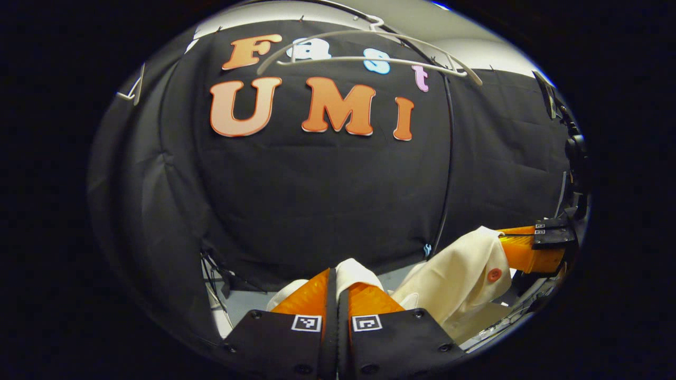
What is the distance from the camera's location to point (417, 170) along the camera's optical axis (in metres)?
0.881

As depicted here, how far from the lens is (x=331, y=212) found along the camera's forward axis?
86.3cm

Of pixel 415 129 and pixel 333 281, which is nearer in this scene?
pixel 333 281

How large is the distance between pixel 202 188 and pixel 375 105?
972 mm

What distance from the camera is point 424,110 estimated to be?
0.777m

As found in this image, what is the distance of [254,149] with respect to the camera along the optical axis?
64.5 cm

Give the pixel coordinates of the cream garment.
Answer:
(459, 279)

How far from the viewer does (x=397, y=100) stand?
74.0 centimetres

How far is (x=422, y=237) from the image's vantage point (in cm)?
108.2

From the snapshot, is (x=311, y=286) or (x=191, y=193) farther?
(x=191, y=193)

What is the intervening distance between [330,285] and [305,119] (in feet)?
2.425

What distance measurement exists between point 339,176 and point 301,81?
1.817 ft

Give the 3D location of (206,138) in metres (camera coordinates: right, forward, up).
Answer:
(-0.577, 0.548, 0.268)

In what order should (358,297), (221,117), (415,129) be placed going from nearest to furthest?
(358,297) → (221,117) → (415,129)

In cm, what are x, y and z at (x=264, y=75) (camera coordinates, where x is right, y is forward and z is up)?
(-32.3, 52.9, 59.1)

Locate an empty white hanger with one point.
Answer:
[369,55]

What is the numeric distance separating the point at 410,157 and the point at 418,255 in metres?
0.886

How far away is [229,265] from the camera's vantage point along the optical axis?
76.5cm

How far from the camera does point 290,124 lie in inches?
26.25
